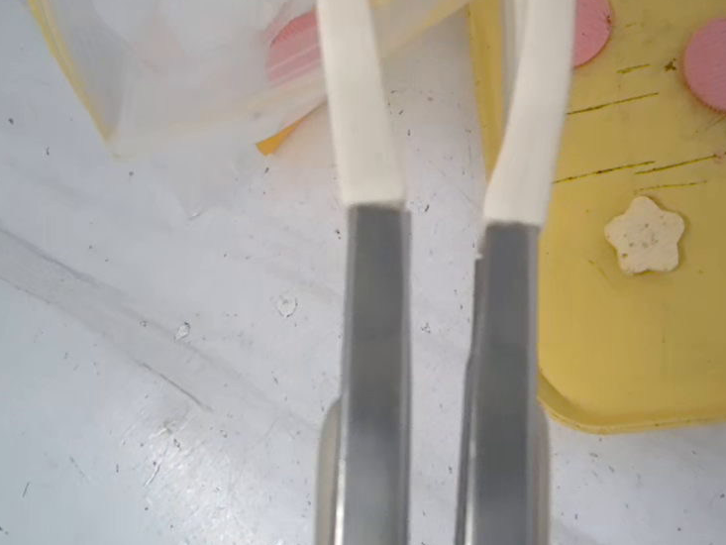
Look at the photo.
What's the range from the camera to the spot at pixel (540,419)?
0.073 metres.

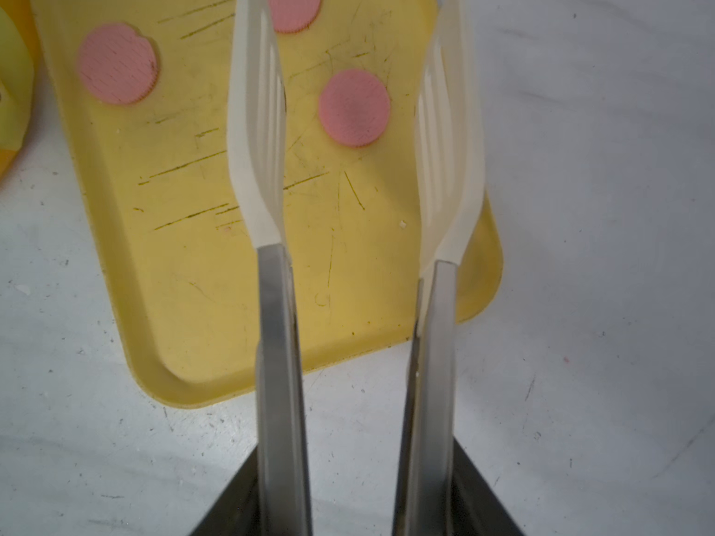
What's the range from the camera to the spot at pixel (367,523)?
0.189 metres.

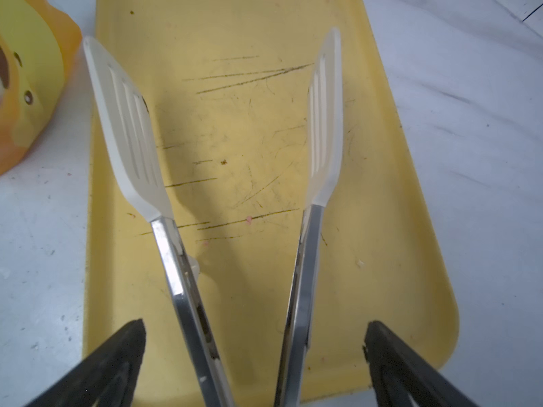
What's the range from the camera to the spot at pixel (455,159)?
0.198 metres.

